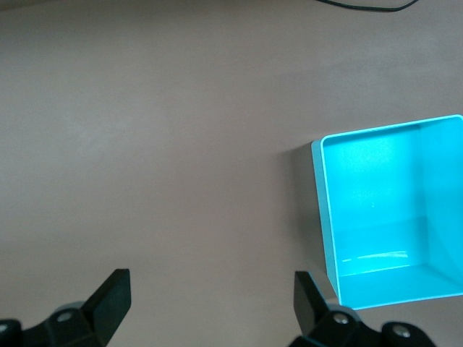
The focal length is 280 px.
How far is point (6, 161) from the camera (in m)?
0.58
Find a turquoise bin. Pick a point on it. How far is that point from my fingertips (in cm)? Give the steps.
Where the fingertips would meet: at (214, 276), depth ≈ 16.4 cm
Turquoise bin: at (389, 181), depth ≈ 57.9 cm
Ahead = object depth - fingertip depth = 57.9 - 16.4 = 41.5 cm
Right of the fingertips ≈ 33.6 cm
Down from the fingertips ≈ -4.6 cm
Distance = sqrt(ahead^2 + right^2 + down^2) = sqrt(41.5^2 + 33.6^2 + (-4.6)^2) = 53.6 cm
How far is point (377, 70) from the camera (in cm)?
54.9
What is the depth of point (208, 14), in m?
0.54
